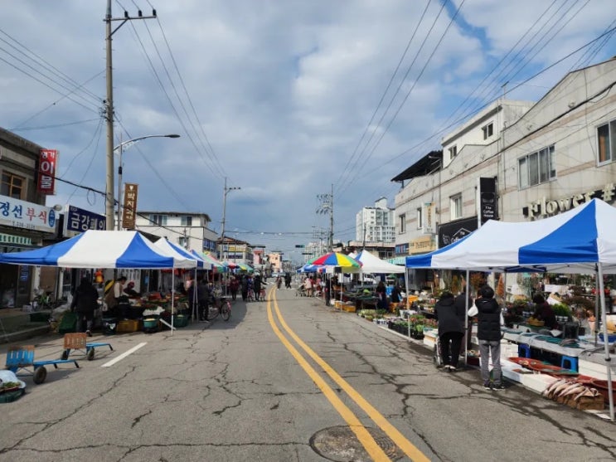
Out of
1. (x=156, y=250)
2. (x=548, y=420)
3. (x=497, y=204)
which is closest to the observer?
(x=548, y=420)

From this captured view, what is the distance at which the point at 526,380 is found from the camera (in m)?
6.90

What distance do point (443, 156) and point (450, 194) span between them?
6.38 m

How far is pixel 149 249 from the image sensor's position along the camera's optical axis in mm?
13547

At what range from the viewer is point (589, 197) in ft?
47.5

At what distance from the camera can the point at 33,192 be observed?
19734mm

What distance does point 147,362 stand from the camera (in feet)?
27.8

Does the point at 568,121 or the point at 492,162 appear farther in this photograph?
the point at 492,162

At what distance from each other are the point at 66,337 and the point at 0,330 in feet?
18.6

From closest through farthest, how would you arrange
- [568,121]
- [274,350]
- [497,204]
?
1. [274,350]
2. [568,121]
3. [497,204]

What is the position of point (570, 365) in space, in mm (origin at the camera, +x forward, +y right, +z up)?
(7645, 4915, -2512)

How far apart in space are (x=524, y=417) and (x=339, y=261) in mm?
15624

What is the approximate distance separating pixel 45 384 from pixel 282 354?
4.50 metres

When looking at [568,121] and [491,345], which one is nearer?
[491,345]

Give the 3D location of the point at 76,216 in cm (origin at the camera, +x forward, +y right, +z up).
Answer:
(2138, -1210, 74)

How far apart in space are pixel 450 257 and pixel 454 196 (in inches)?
737

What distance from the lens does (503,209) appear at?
811 inches

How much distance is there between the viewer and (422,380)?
23.7ft

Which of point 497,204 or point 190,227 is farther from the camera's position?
point 190,227

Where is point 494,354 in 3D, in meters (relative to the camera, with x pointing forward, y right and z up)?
(6.80, 3.10, -2.06)

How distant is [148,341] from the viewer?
38.1ft

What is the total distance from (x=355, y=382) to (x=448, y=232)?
67.7 feet

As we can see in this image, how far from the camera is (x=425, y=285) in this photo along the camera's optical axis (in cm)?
3098
